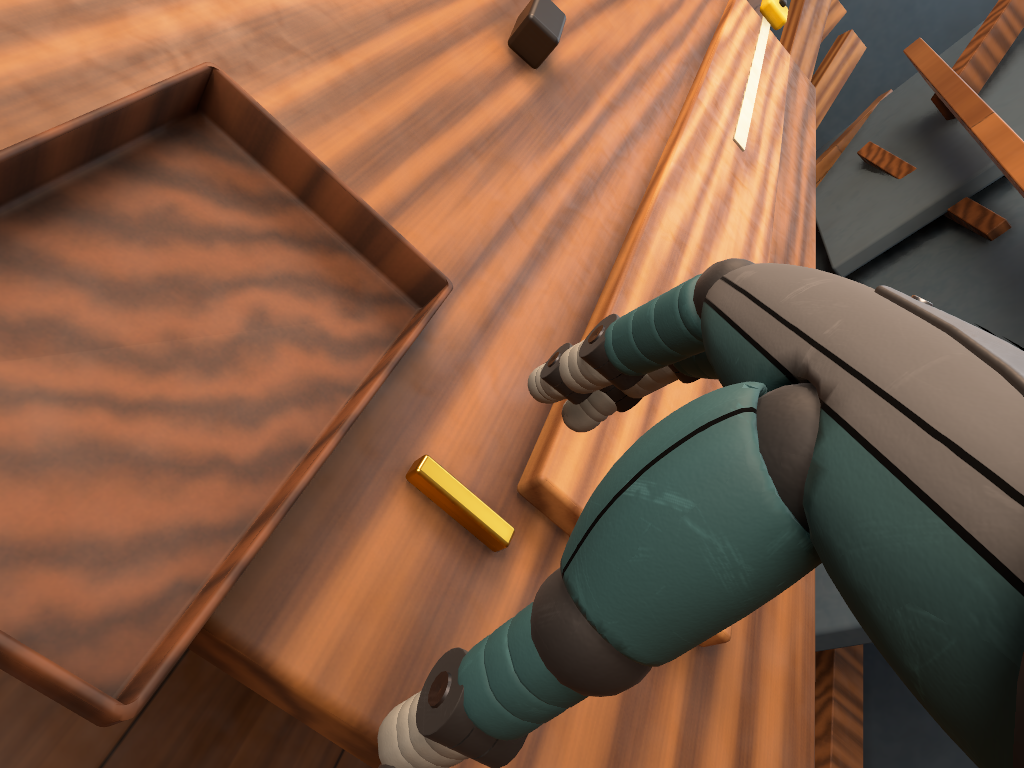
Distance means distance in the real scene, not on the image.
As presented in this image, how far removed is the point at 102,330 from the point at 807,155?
1.403 m

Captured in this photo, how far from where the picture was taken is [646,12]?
1095 millimetres

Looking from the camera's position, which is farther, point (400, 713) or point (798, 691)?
point (798, 691)

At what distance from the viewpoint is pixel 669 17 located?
3.829 ft

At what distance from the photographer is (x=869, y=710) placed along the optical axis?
6.091ft

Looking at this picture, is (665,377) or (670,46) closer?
(665,377)

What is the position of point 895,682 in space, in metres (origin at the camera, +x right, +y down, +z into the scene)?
(1.102, 0.858, 1.855)

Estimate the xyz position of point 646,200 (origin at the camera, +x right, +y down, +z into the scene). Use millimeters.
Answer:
(154, -210, 740)

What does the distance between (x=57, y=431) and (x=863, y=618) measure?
32.6cm

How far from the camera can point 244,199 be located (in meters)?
0.405

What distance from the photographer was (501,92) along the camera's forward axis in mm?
672

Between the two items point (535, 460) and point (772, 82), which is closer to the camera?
point (535, 460)

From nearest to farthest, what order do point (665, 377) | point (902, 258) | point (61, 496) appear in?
1. point (665, 377)
2. point (61, 496)
3. point (902, 258)

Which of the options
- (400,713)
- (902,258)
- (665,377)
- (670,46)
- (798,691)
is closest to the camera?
(400,713)

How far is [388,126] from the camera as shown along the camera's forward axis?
53.2 cm

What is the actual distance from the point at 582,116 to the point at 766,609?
571 mm

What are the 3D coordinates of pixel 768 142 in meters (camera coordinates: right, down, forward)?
(0.440, -0.414, 1.106)

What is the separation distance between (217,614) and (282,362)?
0.459 feet

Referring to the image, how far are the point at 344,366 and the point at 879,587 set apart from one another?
1.203 ft

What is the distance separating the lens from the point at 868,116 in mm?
2340

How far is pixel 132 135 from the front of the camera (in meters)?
0.369

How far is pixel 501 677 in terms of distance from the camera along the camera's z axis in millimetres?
95
